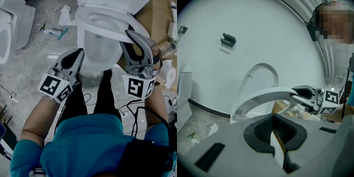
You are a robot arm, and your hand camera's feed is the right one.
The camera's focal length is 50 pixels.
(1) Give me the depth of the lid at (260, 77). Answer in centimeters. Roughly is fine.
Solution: 49 centimeters
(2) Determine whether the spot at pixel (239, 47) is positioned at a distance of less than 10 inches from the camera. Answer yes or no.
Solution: no
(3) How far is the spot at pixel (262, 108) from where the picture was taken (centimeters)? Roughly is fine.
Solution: 55 centimeters
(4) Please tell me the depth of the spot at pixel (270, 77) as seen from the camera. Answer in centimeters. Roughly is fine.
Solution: 54 centimeters
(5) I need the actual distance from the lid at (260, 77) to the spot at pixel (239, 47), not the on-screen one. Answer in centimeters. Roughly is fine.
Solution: 48 centimeters
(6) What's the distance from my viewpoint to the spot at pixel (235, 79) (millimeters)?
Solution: 620 millimeters
